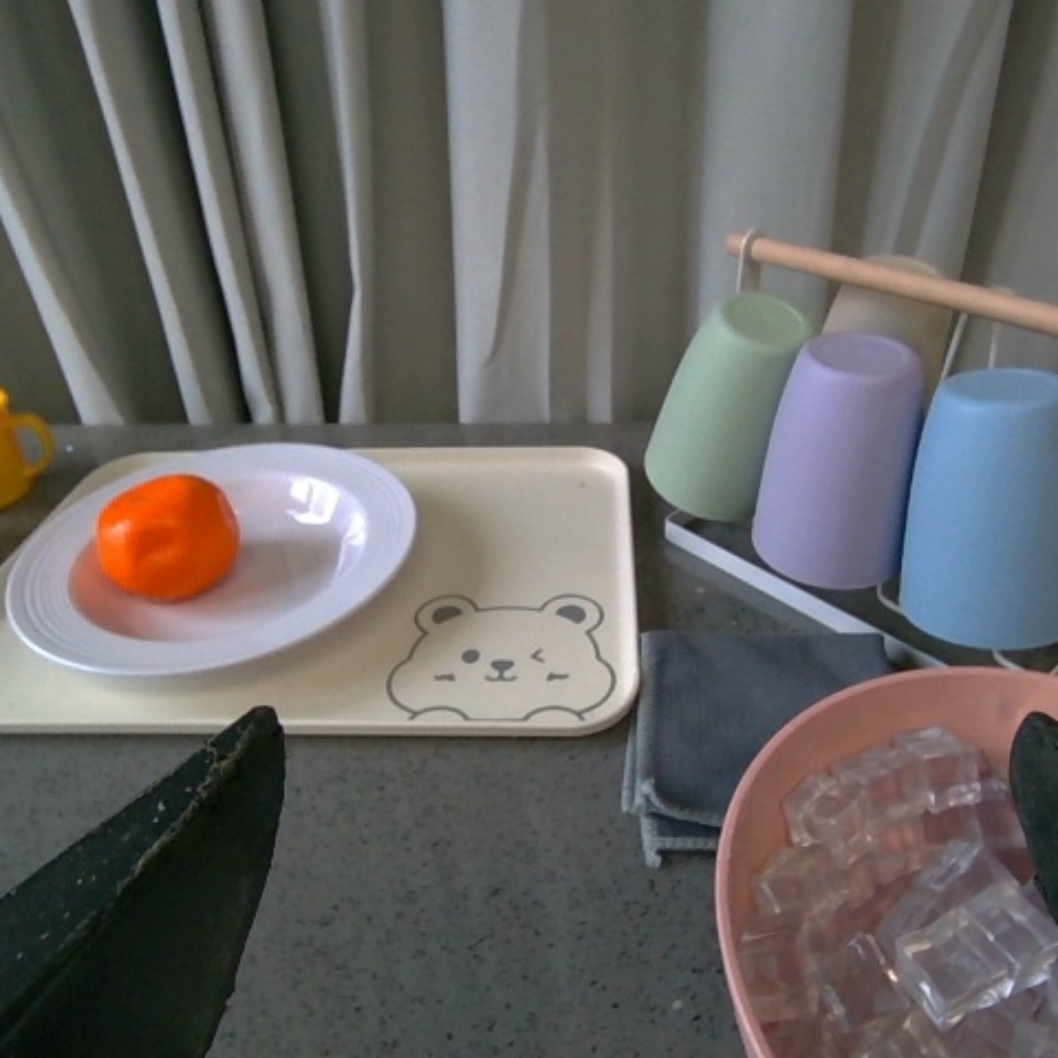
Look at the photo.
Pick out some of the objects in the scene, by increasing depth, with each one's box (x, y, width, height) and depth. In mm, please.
clear plastic cube: [895, 908, 117, 121], 252 mm
clear plastic cube: [736, 932, 84, 91], 252 mm
clear plastic cube: [811, 935, 97, 103], 254 mm
clear plastic cube: [752, 846, 94, 73], 274 mm
clear plastic cube: [829, 745, 99, 79], 291 mm
clear plastic cube: [890, 725, 97, 86], 292 mm
purple cup: [752, 333, 172, 256], 396 mm
dark gray cloth: [622, 630, 271, 236], 412 mm
green cup: [644, 291, 167, 231], 450 mm
orange persimmon: [95, 474, 145, 128], 469 mm
white plate: [4, 443, 413, 234], 554 mm

